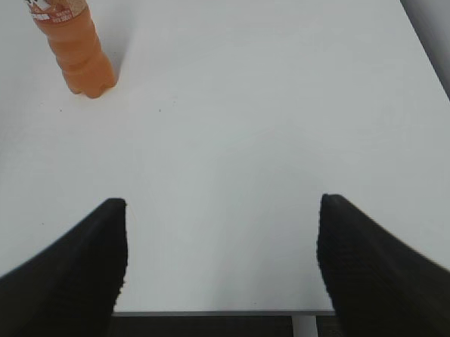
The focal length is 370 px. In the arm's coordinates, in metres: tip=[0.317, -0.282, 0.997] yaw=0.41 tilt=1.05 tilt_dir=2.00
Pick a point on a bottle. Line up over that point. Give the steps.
Bottle: pixel (57, 4)
Spot straight below the gripper: below the image
Gap right in the image ≈ -0.170 m
Gap up in the image ≈ 0.299 m
Image right, in the arm's axes = (cos(yaw), sin(yaw)) = (cos(0.41), sin(0.41)) = (0.917, 0.399)
Image up, in the arm's axes = (-sin(yaw), cos(yaw)) = (-0.399, 0.917)
Move = gap right * image right + gap up * image up = -0.170 * (0.917, 0.399) + 0.299 * (-0.399, 0.917) = (-0.275, 0.206) m
Target = tip + move = (0.317, -0.282) + (-0.275, 0.206) = (0.042, -0.076) m
Distance to move = sqrt((-0.275)^2 + 0.206^2) = 0.344 m
Already lined up (within 0.02 m)? 0.344 >= 0.02, so no
